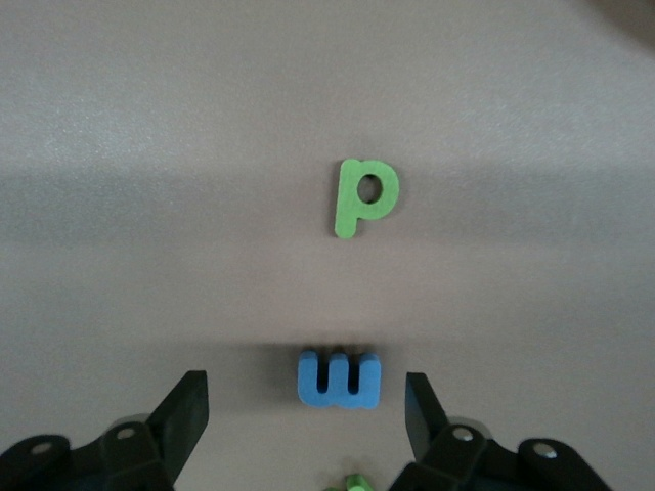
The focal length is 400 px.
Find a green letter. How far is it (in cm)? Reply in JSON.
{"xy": [351, 209], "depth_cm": 15.9}
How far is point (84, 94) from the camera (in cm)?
15.5
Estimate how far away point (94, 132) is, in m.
0.16
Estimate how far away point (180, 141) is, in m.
0.16
